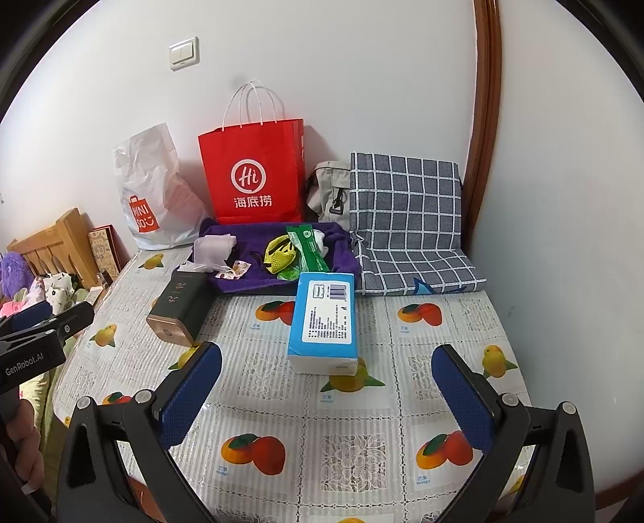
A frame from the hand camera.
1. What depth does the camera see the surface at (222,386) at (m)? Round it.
0.31 metres from the camera.
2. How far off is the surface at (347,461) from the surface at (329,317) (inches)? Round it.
Best guess: 8 inches.
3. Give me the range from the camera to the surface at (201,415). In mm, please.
270 millimetres, roughly.
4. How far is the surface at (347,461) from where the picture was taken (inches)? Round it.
Roughly 9 inches.
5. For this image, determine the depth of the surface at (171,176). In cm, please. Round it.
47 centimetres or so.
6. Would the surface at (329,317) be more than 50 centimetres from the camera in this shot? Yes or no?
No
